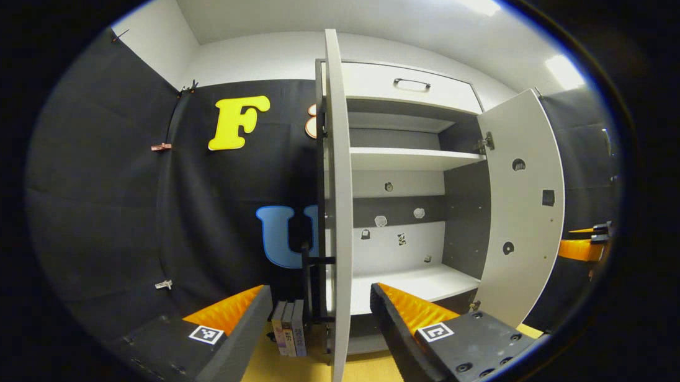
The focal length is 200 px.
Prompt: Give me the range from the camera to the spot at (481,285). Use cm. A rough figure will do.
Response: Its depth is about 45 centimeters.

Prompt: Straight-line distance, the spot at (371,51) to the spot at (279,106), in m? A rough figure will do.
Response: Close to 0.98 meters.

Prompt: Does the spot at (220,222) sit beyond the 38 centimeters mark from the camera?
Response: Yes

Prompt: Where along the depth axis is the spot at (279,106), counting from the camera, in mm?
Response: It's roughly 824 millimeters from the lens.

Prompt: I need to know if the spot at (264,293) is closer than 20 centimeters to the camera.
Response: Yes

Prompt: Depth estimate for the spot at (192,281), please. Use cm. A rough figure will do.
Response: The camera is 63 centimeters from the spot at (192,281).

